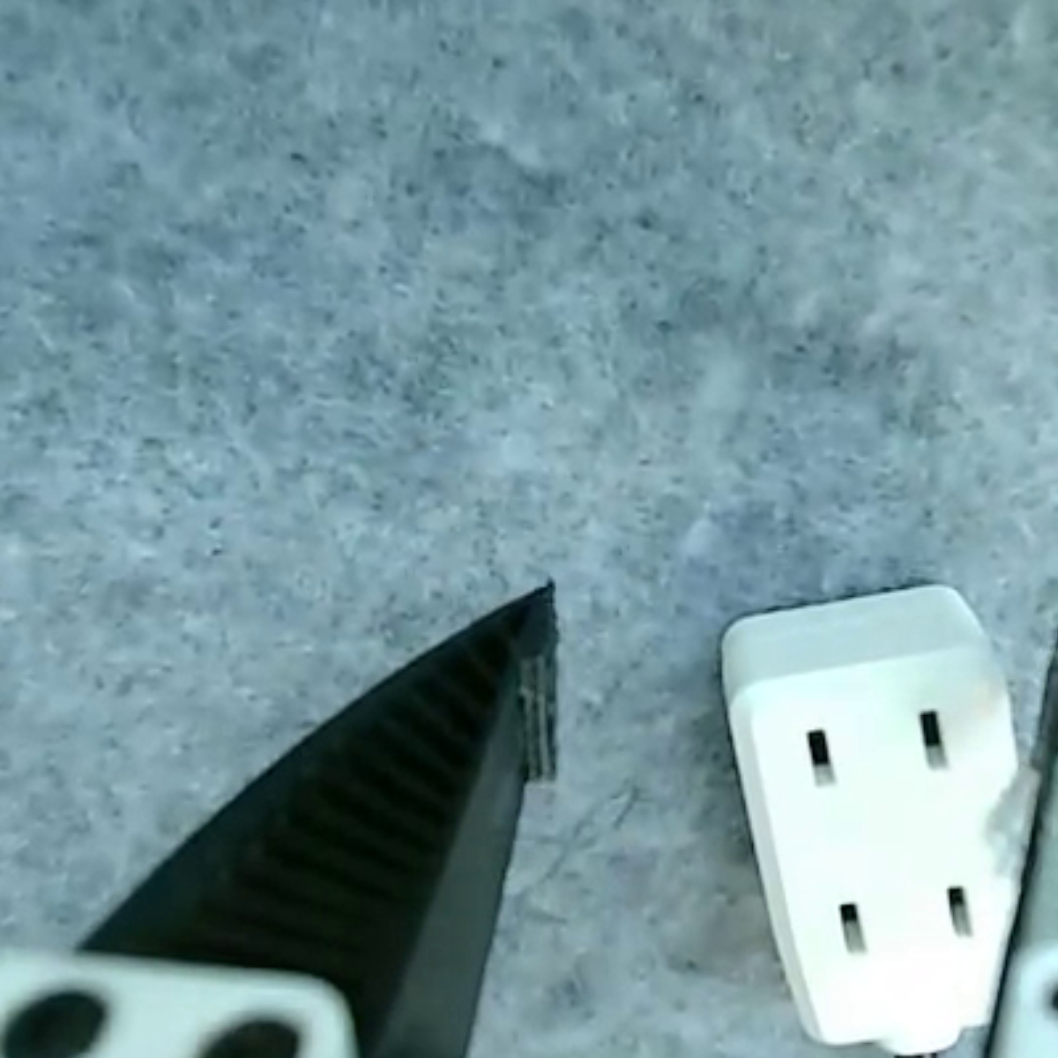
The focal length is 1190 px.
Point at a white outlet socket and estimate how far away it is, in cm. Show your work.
Position in the image: (874, 805)
Endpoints: (850, 599), (946, 1047)
Size in the image = √((946 − 850)² + (1047 − 599)²) = 458 px
Actual size ≈ 5.3 cm
Depth = focal length × actual size / size in the image = 1190 × 5.3 / 458 = 13.8 cm
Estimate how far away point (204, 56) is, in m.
0.119
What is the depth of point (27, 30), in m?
0.118
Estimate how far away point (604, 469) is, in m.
0.135
